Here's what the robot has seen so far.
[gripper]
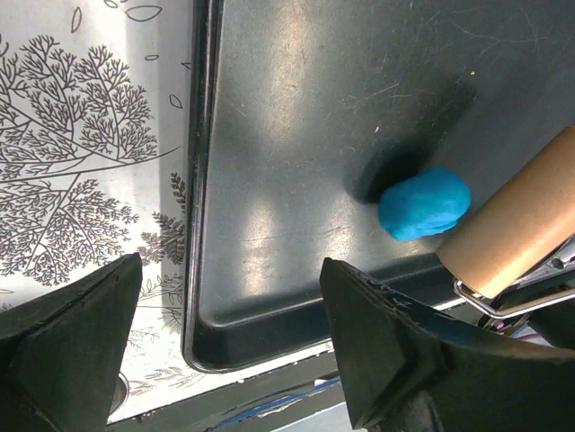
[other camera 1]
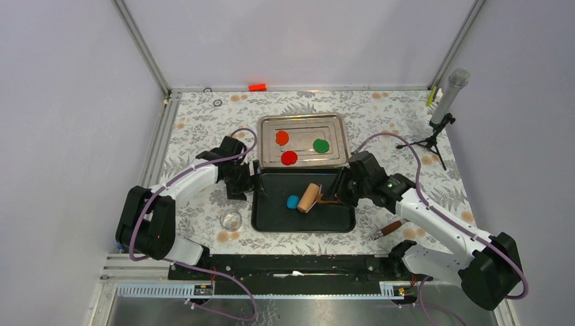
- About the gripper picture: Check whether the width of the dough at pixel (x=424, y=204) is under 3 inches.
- Yes.
